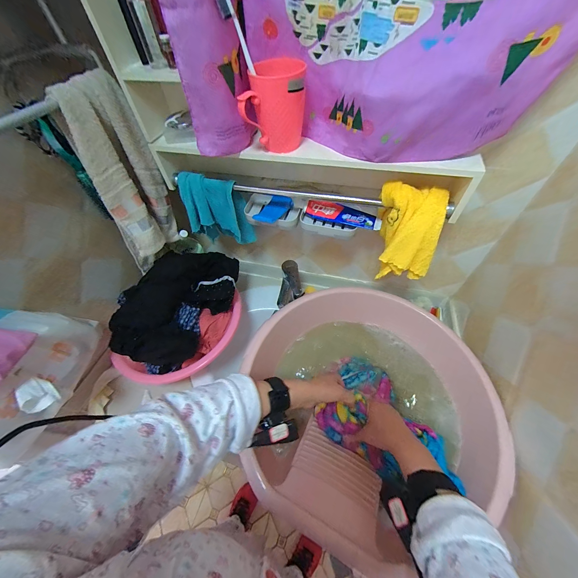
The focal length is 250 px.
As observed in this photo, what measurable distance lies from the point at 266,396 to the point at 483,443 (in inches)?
15.40

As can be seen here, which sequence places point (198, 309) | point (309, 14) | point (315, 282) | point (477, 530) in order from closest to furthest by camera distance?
point (477, 530)
point (309, 14)
point (198, 309)
point (315, 282)

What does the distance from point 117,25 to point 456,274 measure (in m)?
0.857

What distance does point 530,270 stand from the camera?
0.451m

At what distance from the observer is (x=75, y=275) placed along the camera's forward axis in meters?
0.595

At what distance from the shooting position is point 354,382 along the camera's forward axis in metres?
0.534

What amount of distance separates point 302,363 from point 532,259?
0.491 m

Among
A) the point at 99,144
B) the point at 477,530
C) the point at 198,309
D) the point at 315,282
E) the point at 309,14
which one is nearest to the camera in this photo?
the point at 477,530

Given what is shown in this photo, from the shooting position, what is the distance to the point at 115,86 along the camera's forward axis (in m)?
0.437

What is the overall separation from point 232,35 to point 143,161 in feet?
0.942

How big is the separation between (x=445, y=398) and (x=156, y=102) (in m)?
0.823

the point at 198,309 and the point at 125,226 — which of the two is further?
the point at 198,309

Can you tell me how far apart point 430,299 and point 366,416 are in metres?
0.467

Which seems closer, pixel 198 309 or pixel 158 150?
pixel 158 150

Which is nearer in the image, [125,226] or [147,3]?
[147,3]

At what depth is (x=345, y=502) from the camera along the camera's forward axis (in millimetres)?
398

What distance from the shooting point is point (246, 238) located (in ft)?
2.155

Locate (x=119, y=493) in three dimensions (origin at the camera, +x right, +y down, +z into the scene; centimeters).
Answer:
(-13.9, 16.8, 20.6)

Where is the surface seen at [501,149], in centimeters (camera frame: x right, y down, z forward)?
(37.1, -24.4, 43.6)

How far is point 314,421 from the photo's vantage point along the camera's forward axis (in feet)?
1.563

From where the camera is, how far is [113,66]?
1.301ft

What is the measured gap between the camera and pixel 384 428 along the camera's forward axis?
0.409 meters

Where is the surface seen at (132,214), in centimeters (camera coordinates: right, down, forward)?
(-32.2, -15.3, 51.2)
